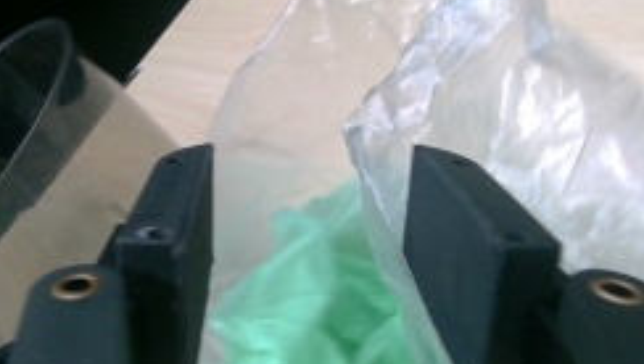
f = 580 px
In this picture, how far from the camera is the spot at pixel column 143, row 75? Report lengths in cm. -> 54.2
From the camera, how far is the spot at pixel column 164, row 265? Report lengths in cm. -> 7.1
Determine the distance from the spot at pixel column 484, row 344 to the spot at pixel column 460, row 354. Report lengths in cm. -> 0.7
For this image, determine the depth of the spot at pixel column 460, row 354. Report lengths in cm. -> 8.6
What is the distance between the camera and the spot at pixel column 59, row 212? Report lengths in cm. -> 21.0
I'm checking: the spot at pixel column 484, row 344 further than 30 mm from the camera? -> Yep
